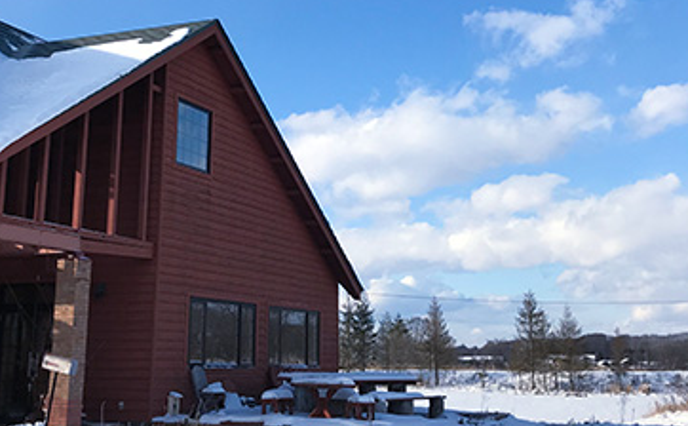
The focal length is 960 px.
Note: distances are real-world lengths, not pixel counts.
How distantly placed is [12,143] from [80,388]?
4019 mm

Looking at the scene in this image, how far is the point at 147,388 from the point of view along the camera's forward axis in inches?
662

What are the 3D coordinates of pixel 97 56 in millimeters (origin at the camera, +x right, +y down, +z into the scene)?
(-4702, -2987, 18023)

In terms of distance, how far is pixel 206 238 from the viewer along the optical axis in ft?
61.8

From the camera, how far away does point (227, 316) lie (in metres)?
19.5

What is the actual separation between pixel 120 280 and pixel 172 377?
77.4 inches

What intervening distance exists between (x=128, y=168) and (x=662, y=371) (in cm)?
6887

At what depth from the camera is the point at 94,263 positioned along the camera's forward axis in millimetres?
17606

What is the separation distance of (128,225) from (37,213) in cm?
349

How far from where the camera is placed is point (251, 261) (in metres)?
20.6

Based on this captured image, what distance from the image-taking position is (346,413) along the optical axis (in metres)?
18.4

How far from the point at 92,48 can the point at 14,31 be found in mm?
3078

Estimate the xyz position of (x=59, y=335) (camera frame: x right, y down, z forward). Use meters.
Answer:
(-4.39, 1.89, 14.82)

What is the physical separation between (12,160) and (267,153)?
6.34 metres

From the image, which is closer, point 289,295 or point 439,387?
point 289,295

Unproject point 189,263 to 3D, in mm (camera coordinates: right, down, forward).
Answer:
(-2927, 947, 18154)

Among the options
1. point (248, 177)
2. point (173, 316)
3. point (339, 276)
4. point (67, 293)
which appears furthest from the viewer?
point (339, 276)

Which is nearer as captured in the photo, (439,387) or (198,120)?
(198,120)

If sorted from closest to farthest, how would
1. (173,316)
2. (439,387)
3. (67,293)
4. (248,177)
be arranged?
(67,293), (173,316), (248,177), (439,387)

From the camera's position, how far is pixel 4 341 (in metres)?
17.8

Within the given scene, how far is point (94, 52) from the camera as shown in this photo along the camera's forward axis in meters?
18.5

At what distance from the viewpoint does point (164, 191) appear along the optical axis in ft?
57.7

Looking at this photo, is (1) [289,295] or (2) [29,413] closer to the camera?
(2) [29,413]
